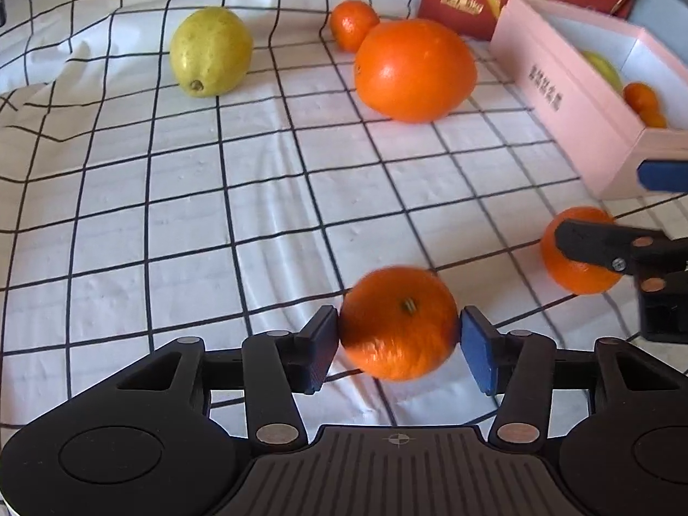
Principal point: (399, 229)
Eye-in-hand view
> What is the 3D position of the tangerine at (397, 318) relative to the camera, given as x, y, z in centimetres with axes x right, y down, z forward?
(0.0, 3.2, 13.0)
